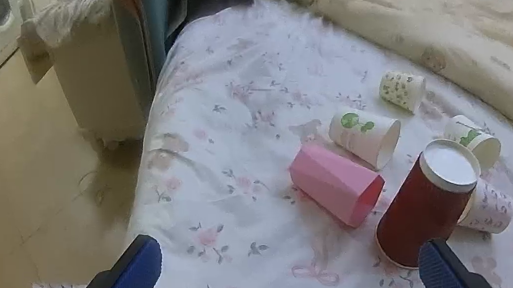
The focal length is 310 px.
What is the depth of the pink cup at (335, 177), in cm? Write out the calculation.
Physical size ≈ 6.1 cm
Opposite edges: (321, 207), (346, 157)
Size in the image = √((346 − 321)² + (207 − 157)²) = 56 px
Depth = focal length × physical size / size in the image = 310 × 6.1 / 56 = 33.8 cm
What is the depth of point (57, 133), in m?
1.066
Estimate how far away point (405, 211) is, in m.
0.275
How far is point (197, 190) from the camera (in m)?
0.340
